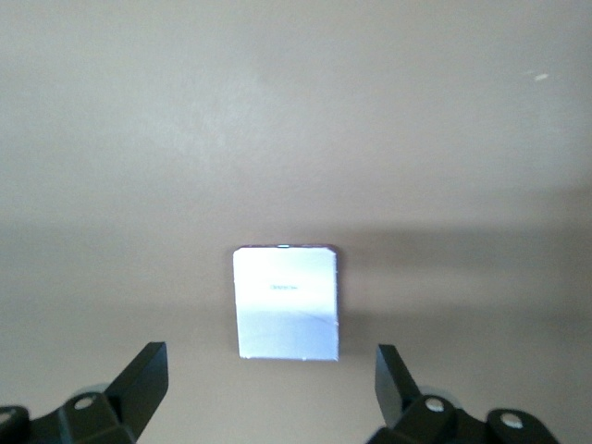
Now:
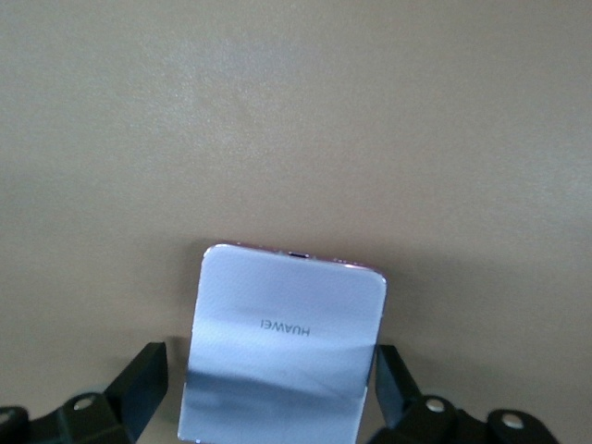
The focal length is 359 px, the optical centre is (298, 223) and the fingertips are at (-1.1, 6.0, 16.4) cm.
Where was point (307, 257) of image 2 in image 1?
[291, 246]
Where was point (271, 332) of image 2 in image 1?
[277, 291]
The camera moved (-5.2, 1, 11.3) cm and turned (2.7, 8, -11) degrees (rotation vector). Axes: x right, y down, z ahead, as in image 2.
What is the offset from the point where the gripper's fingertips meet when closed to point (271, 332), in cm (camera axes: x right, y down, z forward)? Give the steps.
In image 1: (277, 291)
Lens distortion: small
With the camera's turn undone = (277, 291) rotated by (-2.7, -8, 11) degrees = (211, 300)
Disparity in x = 211 − 271 = -60 px
Pixels from centre = 211 − 298 = -87 px
Depth = (focal length × move right − pixels from centre × move ahead) ÷ disparity = (359 × (-5.2) − (-87) × 11.3) ÷ (-60) = (-1866.8 − (-983.1)) ÷ (-60) = -883.7 ÷ (-60) = 14.7 cm
Right of the camera = (x − centre x) × depth ÷ focal length = (271 − 298) × 14.7 ÷ 359 = -1.1 cm
Down from the camera = (y − centre y) × depth ÷ focal length = (332 − 223) × 14.7 ÷ 359 = 4.5 cm
From the fingertips = (right, down, depth) − fingertips = (-1.1, 4.5, 14.7) − (-1.1, 6.0, 16.4) = (0.0, -1.5, -1.7) cm
Would the fingertips close on that exact spot? maybe
